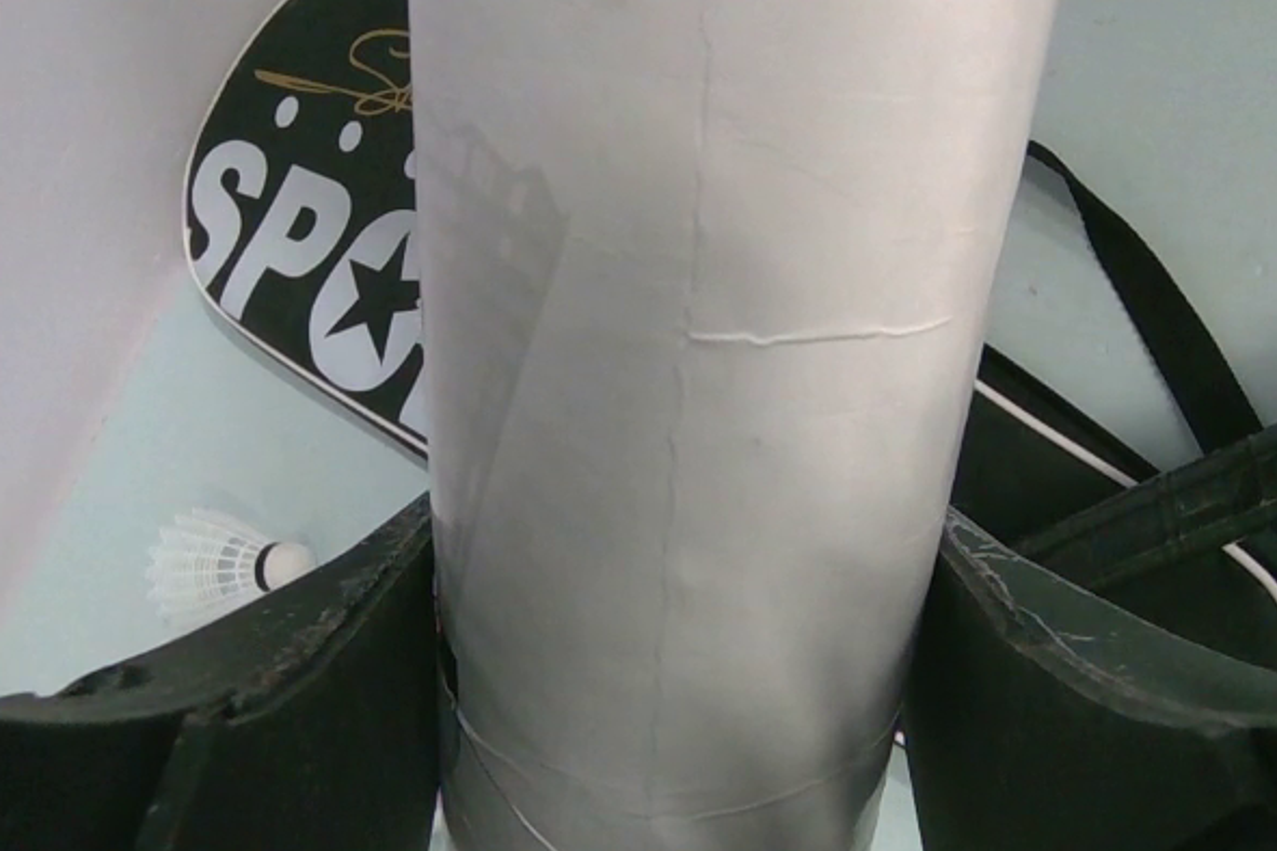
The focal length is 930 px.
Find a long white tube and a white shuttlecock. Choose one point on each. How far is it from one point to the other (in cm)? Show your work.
Long white tube: pixel (729, 42), depth ≈ 6.4 cm
White shuttlecock: pixel (219, 566), depth ≈ 48.2 cm
Offset in the image plane ≈ 28.0 cm
Depth offset = 48.2 − 6.4 = 41.8 cm
Distance = √(offset in the image plane² + depth offset²) = √(28.0² + 41.8²) = 50.3 cm
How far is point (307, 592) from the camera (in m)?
0.094
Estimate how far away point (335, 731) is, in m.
0.081
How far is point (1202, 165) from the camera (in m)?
0.316
